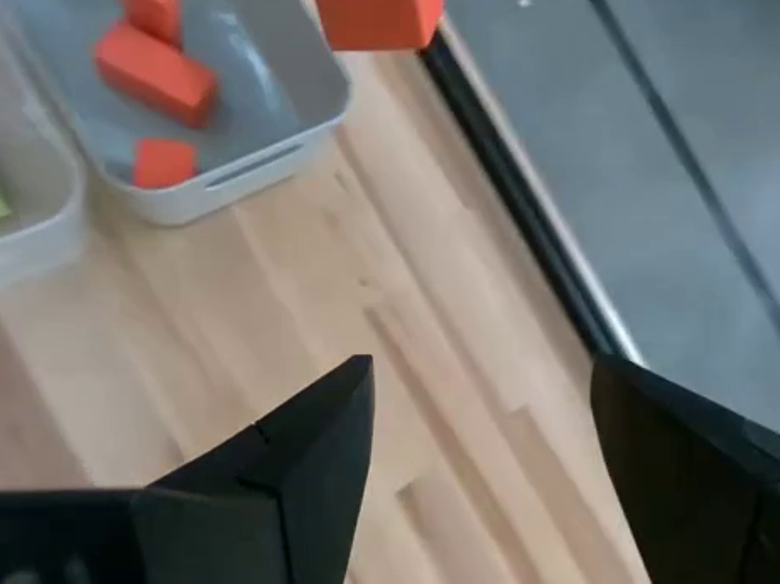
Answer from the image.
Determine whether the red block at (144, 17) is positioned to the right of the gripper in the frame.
no

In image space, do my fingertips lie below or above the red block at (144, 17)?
The fingertips appear below the red block at (144, 17) in the photo.

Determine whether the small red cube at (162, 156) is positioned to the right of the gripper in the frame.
no

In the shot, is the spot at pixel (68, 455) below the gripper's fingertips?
Yes.

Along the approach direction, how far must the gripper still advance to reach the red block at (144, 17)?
Around 25.5 cm to go.

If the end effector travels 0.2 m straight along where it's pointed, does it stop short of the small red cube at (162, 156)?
yes

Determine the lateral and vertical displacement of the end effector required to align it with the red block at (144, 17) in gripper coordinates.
Go 18.3 cm to the left and 8.9 cm up.

